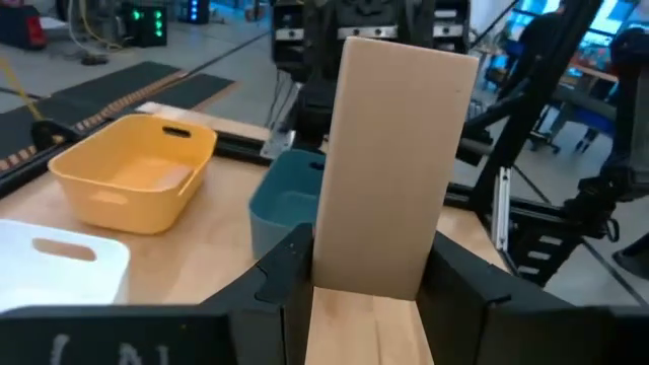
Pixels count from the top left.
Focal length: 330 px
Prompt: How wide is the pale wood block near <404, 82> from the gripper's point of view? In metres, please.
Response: Close to 0.030 metres.

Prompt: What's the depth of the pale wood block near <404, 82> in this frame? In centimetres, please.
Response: Roughly 7.4 centimetres from the viewpoint.

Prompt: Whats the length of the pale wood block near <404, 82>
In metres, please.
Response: Probably 0.063 metres.

